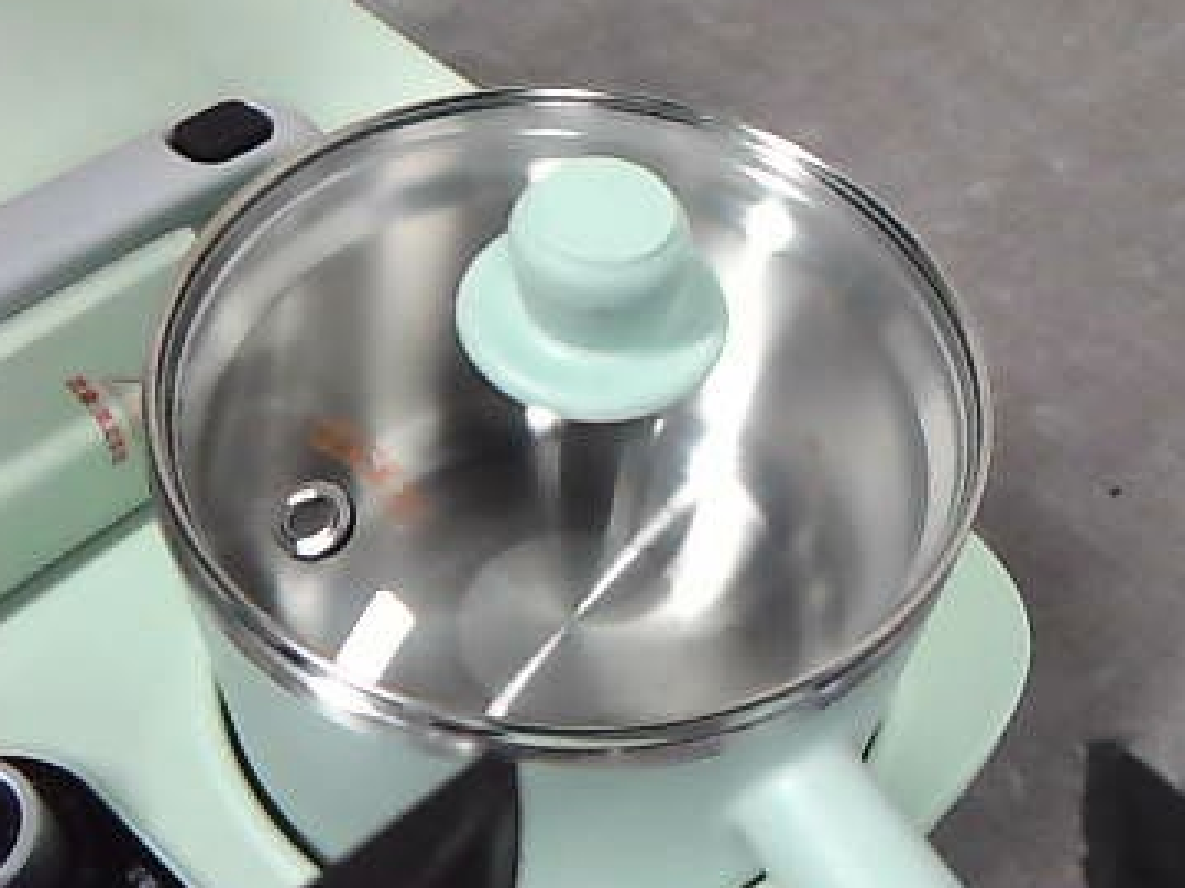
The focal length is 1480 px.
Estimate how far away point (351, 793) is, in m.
0.269
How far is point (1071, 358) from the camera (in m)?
0.509
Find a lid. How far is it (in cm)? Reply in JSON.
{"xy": [569, 410], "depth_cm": 25.9}
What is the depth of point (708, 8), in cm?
59.9
